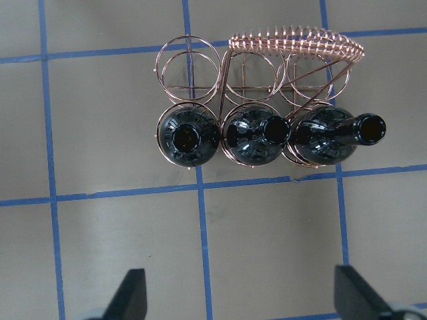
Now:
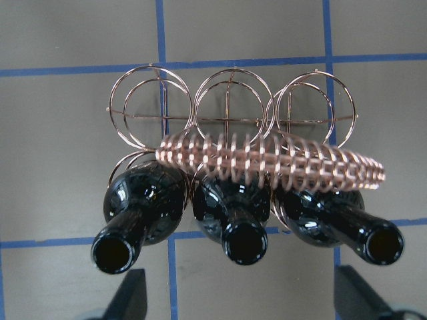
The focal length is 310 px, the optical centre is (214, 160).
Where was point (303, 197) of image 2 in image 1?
[312, 126]
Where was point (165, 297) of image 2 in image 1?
[196, 239]
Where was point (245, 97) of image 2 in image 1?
[258, 68]
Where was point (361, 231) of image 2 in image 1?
[354, 124]
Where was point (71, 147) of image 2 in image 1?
[115, 114]
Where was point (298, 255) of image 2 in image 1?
[308, 199]
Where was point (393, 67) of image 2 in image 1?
[379, 40]
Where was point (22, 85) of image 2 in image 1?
[74, 65]
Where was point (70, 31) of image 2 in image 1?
[112, 19]
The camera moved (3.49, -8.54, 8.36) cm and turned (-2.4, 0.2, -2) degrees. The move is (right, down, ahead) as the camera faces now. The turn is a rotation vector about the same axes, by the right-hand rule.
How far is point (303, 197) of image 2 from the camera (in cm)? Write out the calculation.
In image 1: (312, 126)
Lens distortion: small
Without the rotation = (312, 126) rotated by (2.4, -0.2, 2) degrees = (313, 116)
Parallax in y = 116 - 197 = -81 px
Pixels from centre = 116 - 160 = -44 px
Depth = (focal length * move down - pixels from centre * move ahead) / parallax = (310 * (-8.54) - (-44) * 8.36) / (-81) = (-2647.4 - (-367.84)) / (-81) = -2279.56 / (-81) = 28.1 cm
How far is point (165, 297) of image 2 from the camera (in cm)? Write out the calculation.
In image 1: (196, 239)
Lens distortion: small
Without the rotation = (196, 239) rotated by (2.4, -0.2, 2) degrees = (193, 225)
Parallax in y = 225 - 297 = -72 px
Pixels from centre = 225 - 160 = 65 px
Depth = (focal length * move down - pixels from centre * move ahead) / parallax = (310 * (-8.54) - 65 * 8.36) / (-72) = (-2647.4 - 543.4) / (-72) = -3190.8 / (-72) = 44.3 cm
